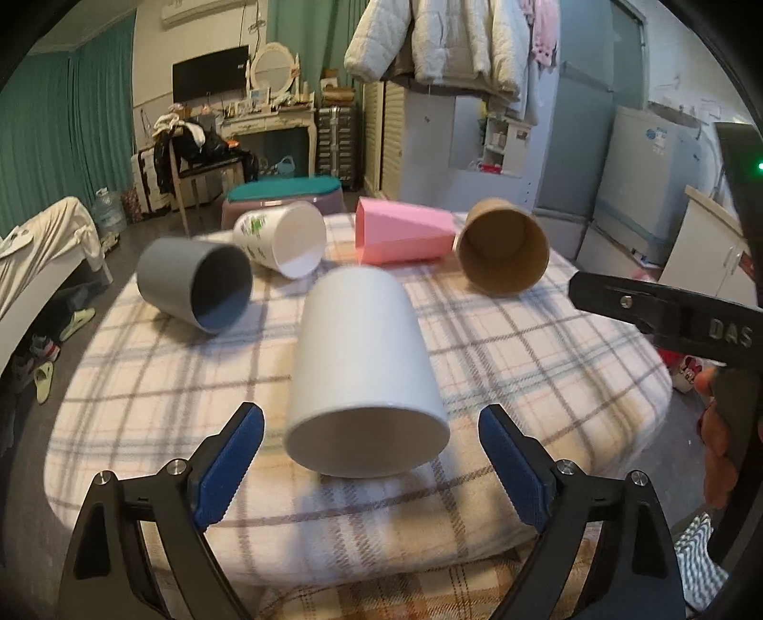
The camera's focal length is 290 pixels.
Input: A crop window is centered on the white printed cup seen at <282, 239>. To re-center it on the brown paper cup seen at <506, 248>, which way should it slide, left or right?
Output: right
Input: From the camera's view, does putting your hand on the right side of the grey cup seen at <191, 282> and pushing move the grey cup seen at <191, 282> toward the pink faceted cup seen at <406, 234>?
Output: no
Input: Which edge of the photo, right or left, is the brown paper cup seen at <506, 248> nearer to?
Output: right
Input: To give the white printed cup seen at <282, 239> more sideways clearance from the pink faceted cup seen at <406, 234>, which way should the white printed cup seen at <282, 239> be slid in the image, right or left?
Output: left
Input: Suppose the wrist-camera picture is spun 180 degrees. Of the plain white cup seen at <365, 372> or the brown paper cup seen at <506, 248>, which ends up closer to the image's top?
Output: the plain white cup
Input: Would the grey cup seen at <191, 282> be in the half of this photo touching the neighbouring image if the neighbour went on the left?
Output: yes
